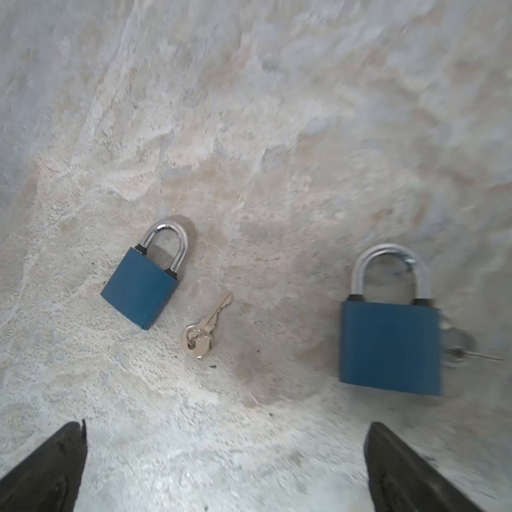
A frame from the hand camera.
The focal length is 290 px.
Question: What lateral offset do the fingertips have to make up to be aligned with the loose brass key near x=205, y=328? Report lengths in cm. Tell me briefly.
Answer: For the loose brass key near x=205, y=328: 0.6 centimetres to the left.

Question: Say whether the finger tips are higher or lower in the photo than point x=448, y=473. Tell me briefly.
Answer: In the photo, the finger tips appear higher than point x=448, y=473.

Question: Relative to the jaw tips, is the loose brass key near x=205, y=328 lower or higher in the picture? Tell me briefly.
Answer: The loose brass key near x=205, y=328 is higher in the picture.

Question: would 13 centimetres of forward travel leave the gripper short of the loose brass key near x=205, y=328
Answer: No

